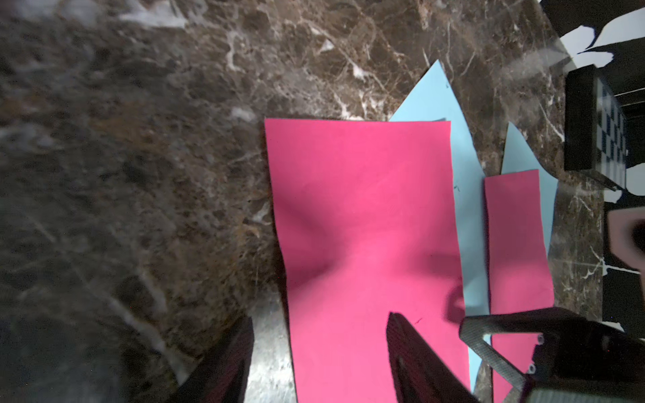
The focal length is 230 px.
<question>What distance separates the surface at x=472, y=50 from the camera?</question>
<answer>7.8 in</answer>
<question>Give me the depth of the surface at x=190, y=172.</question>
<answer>3.4 in</answer>
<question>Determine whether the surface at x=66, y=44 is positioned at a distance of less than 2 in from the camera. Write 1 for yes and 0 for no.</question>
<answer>0</answer>
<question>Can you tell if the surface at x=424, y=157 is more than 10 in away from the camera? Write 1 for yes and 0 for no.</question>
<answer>0</answer>
